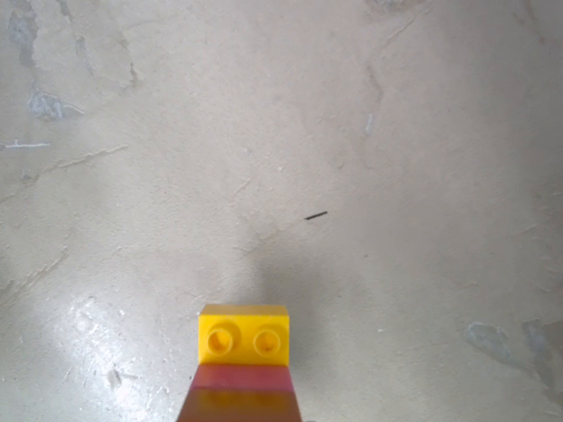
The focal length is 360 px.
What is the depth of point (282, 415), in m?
0.093
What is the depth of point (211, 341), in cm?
13.0
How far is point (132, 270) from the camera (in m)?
0.188
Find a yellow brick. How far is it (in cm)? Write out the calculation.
Pixel: (244, 333)
Opposite edges: (199, 333), (289, 335)
Size in pixels = sqrt((289 - 199)**2 + (335 - 333)**2) = 90 px
Actual size ~ 3.2 cm
Distance = focal length * actual size / size in pixels = 360 * 3.2 / 90 = 12.8 cm
